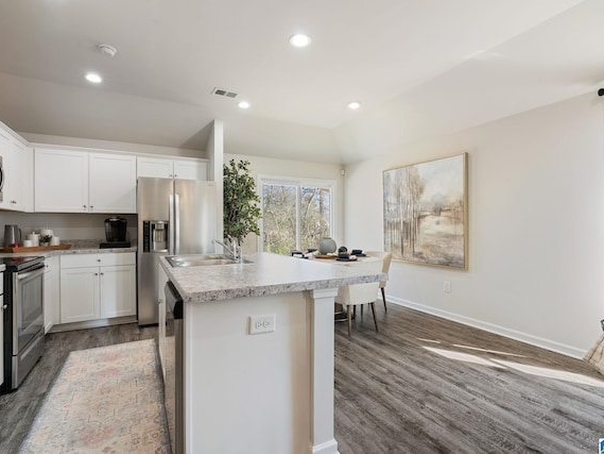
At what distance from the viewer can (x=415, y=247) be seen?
4494mm

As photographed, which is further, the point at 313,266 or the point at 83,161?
the point at 83,161

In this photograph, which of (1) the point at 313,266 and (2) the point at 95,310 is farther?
(2) the point at 95,310

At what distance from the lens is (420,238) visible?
4409mm

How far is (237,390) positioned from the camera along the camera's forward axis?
1.41m

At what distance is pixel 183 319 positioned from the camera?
53.0 inches

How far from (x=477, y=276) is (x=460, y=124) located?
188 cm

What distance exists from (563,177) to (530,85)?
942mm

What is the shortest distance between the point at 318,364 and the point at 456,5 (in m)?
2.50

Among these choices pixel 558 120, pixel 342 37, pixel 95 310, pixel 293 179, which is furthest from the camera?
pixel 293 179

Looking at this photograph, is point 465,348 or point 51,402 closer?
point 51,402

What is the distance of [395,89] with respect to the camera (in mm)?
3646

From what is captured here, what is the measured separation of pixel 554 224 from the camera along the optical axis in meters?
3.10

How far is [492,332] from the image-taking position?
357 centimetres

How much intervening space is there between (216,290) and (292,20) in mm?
2122

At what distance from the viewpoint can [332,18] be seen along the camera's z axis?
231 centimetres

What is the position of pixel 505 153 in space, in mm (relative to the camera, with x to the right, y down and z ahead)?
(2285, -821, 3500)

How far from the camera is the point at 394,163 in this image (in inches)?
193

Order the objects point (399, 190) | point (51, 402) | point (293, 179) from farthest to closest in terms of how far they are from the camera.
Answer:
point (293, 179) → point (399, 190) → point (51, 402)

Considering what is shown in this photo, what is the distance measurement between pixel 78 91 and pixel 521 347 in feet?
18.1

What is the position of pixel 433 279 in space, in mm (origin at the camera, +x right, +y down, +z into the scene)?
(1816, 718, 4297)

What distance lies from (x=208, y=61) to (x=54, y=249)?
279 cm

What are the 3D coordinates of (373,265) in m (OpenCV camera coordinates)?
(0.77, 0.42, 3.38)
